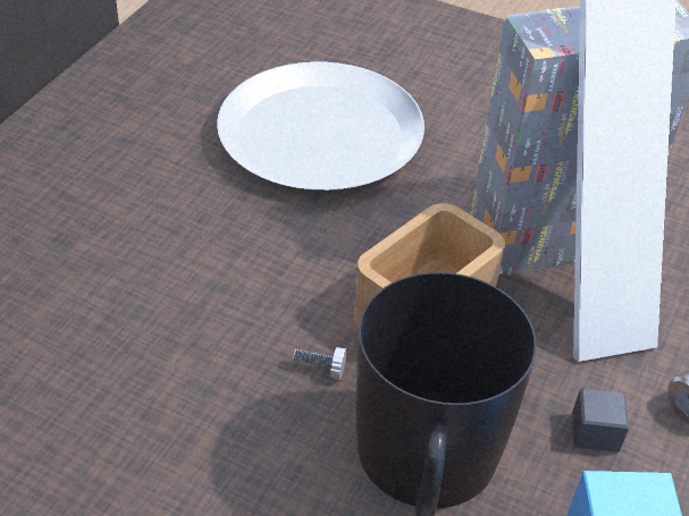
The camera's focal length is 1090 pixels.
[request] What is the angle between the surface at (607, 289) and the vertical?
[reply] 24 degrees.
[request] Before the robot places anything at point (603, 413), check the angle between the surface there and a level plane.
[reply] 0 degrees.
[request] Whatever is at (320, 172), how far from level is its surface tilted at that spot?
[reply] 0 degrees.
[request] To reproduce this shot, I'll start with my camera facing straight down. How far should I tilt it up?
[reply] 46 degrees.
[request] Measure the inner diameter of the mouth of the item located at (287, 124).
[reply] 15 centimeters.
